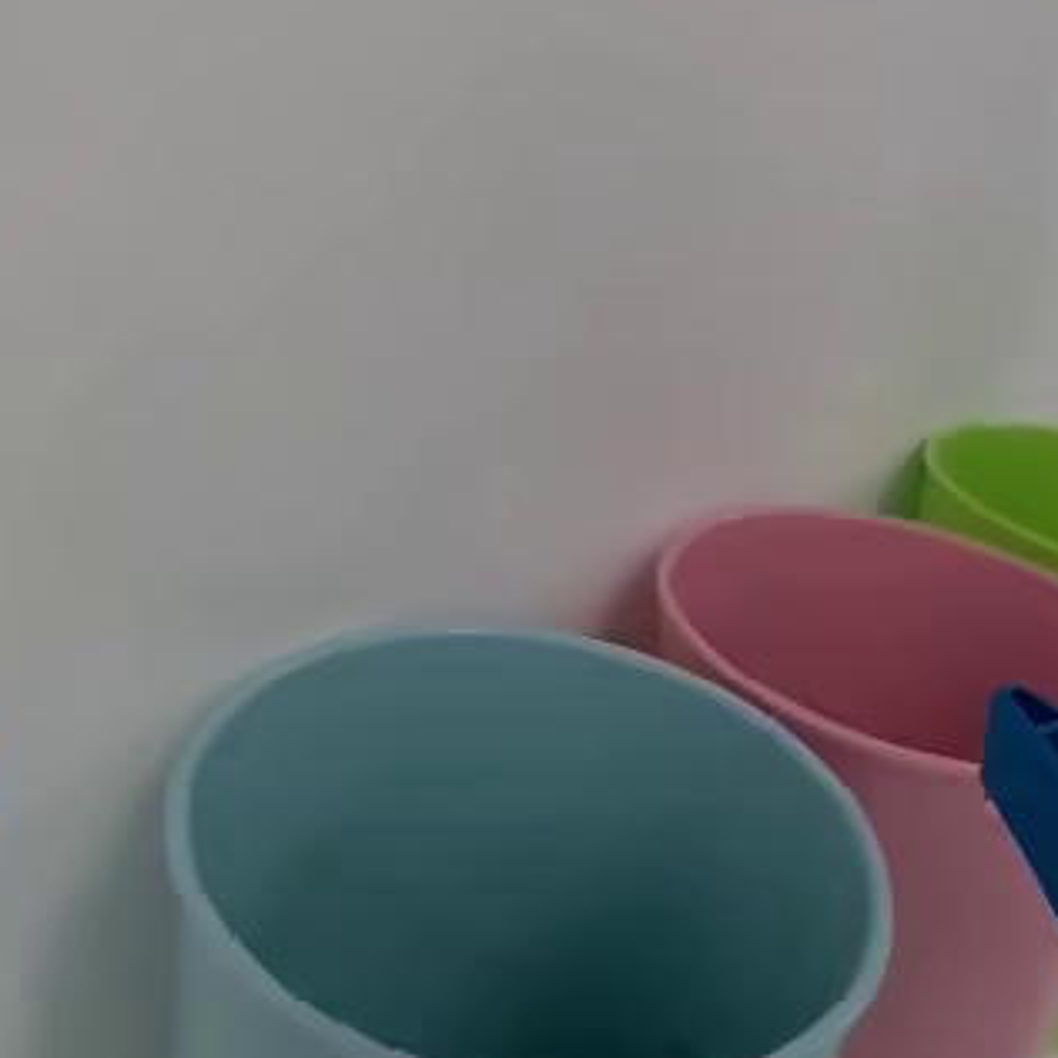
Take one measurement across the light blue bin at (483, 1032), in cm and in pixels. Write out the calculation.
Physical size ≈ 13.7 cm
Edges: (180, 1030), (840, 1034)
Apparent size = √((840 − 180)² + (1034 − 1030)²) = 660 px
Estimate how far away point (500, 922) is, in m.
0.395
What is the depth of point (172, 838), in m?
0.280
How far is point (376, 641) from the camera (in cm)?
36.6
